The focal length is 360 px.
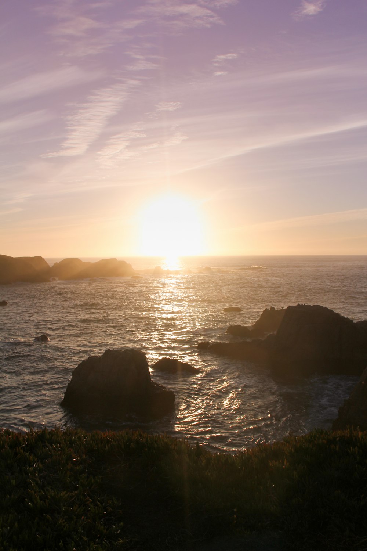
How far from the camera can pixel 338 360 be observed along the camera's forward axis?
24.8 metres

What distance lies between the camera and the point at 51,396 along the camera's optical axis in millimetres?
20828

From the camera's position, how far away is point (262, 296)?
205 ft

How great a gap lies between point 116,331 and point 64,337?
204 inches

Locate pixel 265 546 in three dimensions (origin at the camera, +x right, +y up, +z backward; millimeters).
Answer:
(1604, -5299, -7055)

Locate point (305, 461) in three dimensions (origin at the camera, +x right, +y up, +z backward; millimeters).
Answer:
(3119, -4746, -9195)

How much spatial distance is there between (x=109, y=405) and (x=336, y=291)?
57.1 metres

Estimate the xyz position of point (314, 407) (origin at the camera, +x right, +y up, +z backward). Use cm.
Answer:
(694, -702, -1914)

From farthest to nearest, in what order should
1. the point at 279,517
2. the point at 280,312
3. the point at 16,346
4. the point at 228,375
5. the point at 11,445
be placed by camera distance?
the point at 280,312
the point at 16,346
the point at 228,375
the point at 11,445
the point at 279,517

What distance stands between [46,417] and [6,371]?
8515 millimetres

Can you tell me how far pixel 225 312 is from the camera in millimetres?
47000

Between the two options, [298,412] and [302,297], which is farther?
[302,297]

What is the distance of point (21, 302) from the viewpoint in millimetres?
59906

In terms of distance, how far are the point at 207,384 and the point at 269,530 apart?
1546 cm

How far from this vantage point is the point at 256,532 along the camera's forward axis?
742cm

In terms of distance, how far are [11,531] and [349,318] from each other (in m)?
38.3

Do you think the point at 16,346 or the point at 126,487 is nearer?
the point at 126,487

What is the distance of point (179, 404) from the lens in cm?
1980

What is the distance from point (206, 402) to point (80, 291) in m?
63.2

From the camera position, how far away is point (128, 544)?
7.13 meters

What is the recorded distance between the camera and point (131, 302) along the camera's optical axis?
6072 centimetres

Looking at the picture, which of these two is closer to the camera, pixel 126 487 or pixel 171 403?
pixel 126 487

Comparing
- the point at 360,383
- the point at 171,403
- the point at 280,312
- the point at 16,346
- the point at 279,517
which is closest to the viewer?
the point at 279,517
